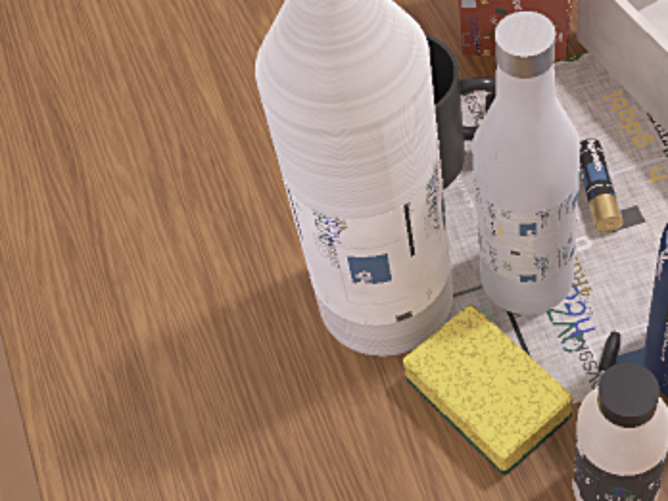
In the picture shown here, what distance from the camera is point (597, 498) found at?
70.3 centimetres

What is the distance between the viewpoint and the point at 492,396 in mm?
752

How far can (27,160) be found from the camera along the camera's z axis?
93.2cm

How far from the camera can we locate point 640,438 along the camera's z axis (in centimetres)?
64.6

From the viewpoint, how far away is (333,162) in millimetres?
636

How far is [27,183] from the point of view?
920mm

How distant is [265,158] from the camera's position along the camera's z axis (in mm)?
905

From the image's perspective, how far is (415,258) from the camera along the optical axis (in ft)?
2.380

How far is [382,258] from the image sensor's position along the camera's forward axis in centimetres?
71.2
